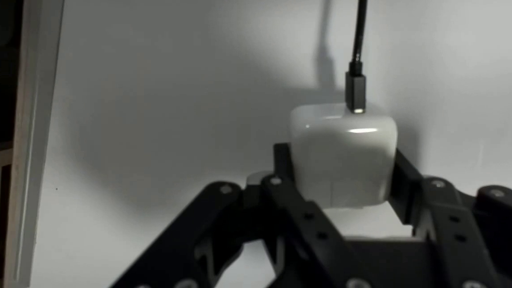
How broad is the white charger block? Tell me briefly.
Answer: Around 4.6 cm across.
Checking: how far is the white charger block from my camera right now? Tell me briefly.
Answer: Around 14.4 cm.
